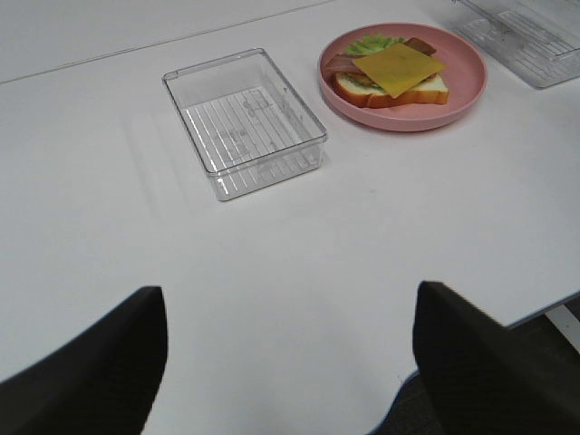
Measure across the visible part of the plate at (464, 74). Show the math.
Actual size ≈ 20.4 cm
Opposite edges: (318, 77), (486, 77)
Apparent size = 486 - 318 = 168 px
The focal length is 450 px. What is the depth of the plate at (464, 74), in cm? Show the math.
Depth = focal length × actual size / apparent size = 450 × 20.4 / 168 = 54.6 cm
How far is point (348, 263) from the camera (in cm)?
41.7
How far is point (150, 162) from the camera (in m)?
0.514
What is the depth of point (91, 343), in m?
0.087
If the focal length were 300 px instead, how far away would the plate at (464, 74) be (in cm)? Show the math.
Depth = focal length × actual size / apparent size = 300 × 20.4 / 168 = 36.4 cm
